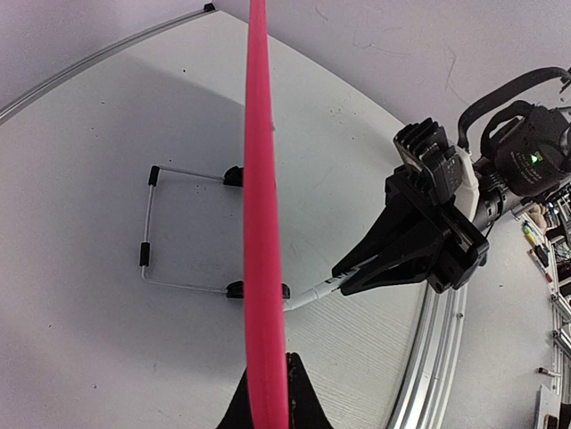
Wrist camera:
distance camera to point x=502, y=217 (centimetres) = 67.1
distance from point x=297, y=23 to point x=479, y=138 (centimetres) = 54.8
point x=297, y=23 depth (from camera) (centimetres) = 68.0
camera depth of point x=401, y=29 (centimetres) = 56.9
